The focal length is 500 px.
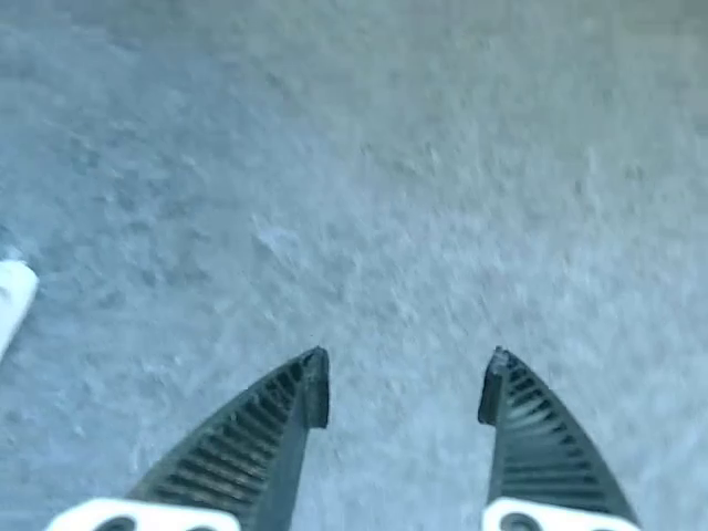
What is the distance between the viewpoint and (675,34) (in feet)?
0.960

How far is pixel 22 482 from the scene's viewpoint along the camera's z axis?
245 mm

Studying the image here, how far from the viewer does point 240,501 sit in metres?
0.087

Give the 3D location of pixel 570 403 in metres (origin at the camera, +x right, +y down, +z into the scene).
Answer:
(0.110, 0.074, 0.272)

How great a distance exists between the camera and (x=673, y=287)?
28.0 cm

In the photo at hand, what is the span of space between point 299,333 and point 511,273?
120mm

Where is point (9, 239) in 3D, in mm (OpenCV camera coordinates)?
(-181, -13, 252)

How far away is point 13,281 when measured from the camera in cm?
24.7

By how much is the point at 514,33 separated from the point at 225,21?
0.527ft

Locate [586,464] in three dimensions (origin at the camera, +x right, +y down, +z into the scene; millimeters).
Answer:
(38, 34, 87)

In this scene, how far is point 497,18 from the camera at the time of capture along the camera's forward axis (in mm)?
284

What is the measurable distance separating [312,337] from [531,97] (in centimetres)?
18.0

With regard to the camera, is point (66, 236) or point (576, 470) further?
point (66, 236)

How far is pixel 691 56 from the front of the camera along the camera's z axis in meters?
0.292

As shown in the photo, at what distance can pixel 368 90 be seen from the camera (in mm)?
274

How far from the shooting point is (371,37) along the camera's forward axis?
0.276m

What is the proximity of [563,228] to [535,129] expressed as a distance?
0.188 feet

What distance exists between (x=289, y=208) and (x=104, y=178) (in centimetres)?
9.5

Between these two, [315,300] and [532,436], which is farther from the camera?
[315,300]

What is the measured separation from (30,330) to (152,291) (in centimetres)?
6.2

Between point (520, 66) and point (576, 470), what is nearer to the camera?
point (576, 470)
